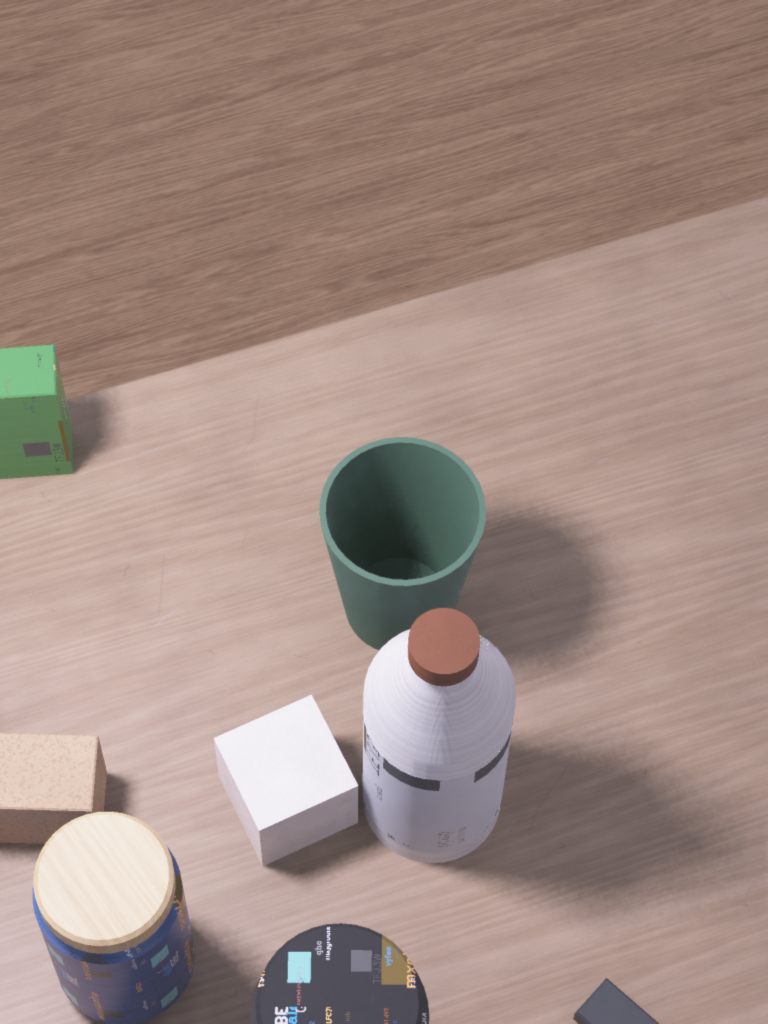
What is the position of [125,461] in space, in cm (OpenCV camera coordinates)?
(-13.2, -2.6, 128.6)

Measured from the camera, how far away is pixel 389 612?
1179 millimetres

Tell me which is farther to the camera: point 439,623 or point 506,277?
point 506,277

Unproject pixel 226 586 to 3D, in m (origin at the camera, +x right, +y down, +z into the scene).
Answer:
(-0.079, 0.037, 1.255)

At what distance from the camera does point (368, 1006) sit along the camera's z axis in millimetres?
1041

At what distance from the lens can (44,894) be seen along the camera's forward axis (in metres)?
1.06

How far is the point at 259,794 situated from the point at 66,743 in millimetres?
94

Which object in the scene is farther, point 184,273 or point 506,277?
point 184,273

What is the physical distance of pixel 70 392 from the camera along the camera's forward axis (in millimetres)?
2262

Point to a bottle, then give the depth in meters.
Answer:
[436, 738], 1.068 meters

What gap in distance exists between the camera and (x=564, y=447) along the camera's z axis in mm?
1292

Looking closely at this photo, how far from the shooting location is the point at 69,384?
226.6cm

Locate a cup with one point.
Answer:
(400, 532)

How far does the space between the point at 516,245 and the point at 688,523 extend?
1095 millimetres

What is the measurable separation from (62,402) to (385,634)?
19.8 centimetres

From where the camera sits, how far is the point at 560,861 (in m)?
1.19

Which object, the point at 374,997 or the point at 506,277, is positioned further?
the point at 506,277

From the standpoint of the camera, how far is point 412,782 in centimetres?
110.0

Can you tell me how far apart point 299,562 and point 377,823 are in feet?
0.50
